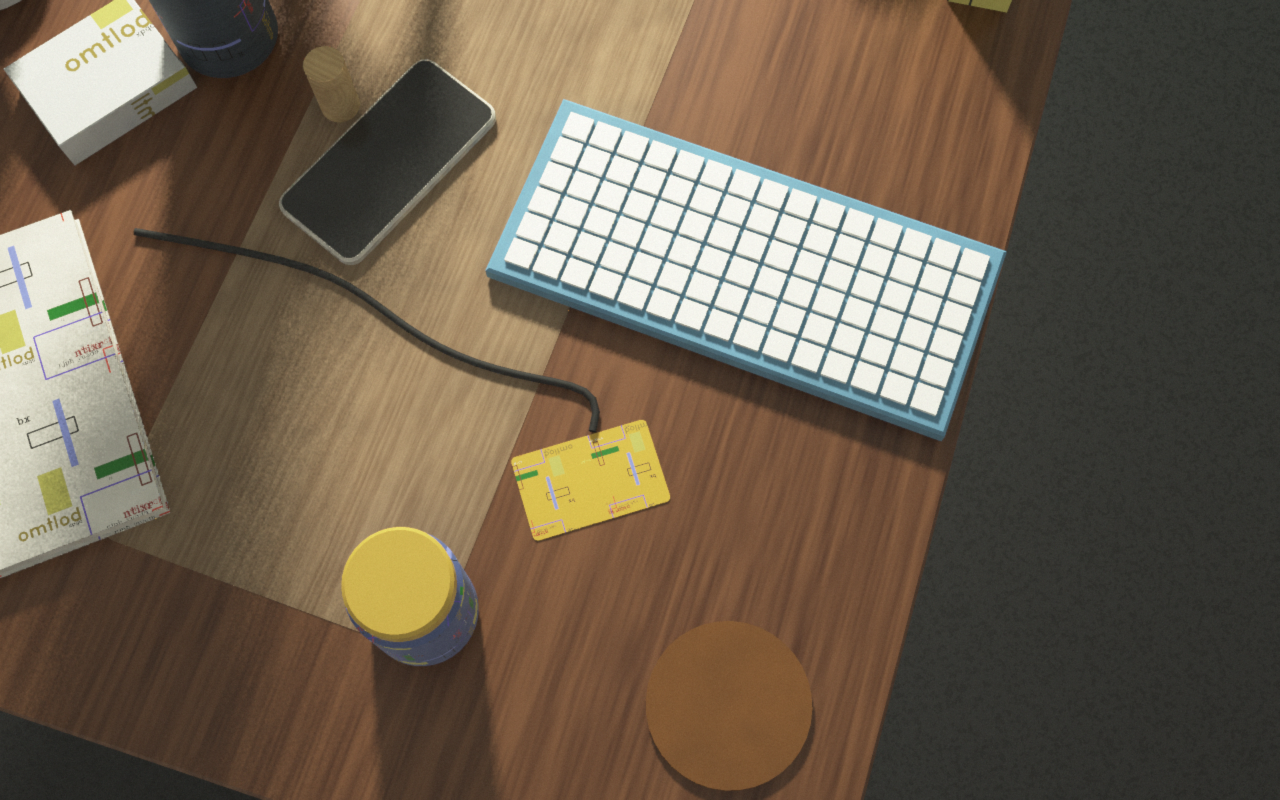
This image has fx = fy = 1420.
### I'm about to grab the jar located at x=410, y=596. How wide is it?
61 mm.

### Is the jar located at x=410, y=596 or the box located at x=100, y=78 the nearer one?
The jar.

